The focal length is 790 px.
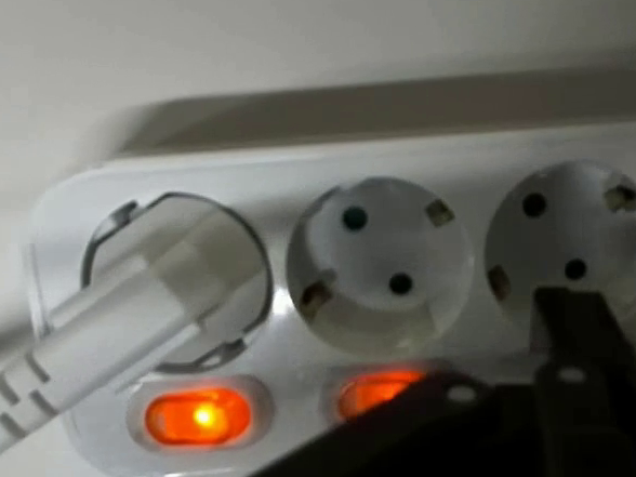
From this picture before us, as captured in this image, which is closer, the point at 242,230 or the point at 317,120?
the point at 242,230

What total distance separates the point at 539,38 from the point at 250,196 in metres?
0.085

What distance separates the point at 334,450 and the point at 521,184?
0.309ft

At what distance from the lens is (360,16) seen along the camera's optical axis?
196 mm

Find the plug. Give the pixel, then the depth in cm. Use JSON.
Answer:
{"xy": [111, 329], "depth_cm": 15.2}

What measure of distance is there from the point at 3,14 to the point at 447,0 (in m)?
0.105

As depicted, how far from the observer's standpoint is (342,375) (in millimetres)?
174

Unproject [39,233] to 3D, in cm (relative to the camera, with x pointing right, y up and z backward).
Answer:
(-5.5, 0.1, -17.0)

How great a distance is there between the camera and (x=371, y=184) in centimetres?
17.9

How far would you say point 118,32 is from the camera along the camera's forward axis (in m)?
0.200

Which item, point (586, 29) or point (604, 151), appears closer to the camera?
point (604, 151)

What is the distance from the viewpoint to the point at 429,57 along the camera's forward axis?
197 millimetres

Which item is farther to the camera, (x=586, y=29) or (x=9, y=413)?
(x=586, y=29)

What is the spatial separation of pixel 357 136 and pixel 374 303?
0.128 ft

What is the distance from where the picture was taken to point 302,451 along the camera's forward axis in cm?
10.7

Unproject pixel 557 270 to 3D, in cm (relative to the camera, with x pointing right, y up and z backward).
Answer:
(5.7, -0.8, -18.2)

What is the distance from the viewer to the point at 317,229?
178 mm

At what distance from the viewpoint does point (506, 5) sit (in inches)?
7.61
